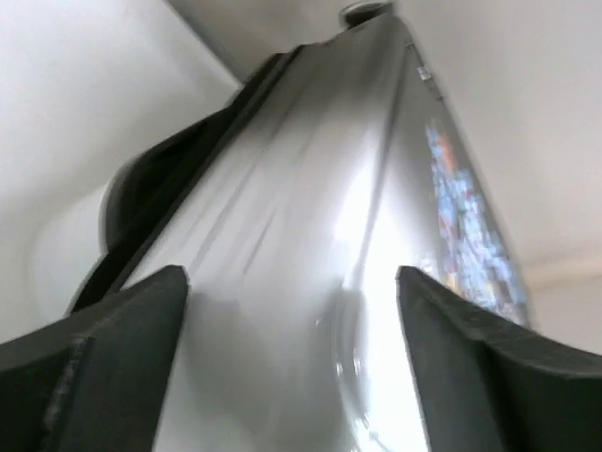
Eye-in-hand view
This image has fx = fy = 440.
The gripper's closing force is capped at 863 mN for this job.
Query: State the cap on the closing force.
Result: 863 mN
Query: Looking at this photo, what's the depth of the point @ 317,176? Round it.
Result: 7 in
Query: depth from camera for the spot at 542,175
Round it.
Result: 28 in
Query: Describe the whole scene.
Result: A blurry close-up shows a shiny silver object with a black edge and a colorful patch on its right side, set against a pale background. Two dark gripper fingers reach in from the bottom corners.
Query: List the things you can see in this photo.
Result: A shiny silver object with black trim, a pale surface around it, and two dark gripper fingers.
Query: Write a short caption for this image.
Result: A gripper's dark fingers in front of a glossy silver object with black edging.
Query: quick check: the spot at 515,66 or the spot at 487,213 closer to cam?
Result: the spot at 487,213
